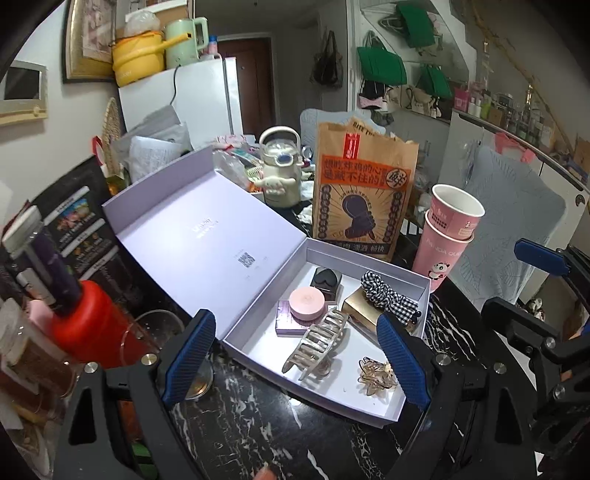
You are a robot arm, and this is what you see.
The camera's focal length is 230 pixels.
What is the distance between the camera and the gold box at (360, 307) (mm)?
Around 292 millimetres.
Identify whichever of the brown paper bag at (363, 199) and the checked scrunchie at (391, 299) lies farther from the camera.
The brown paper bag is further away.
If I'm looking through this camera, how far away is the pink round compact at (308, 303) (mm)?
Roughly 303 millimetres.
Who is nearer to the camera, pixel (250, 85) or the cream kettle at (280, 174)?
It's the cream kettle at (280, 174).
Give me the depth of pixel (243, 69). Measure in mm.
Somewhere near 2679 millimetres.
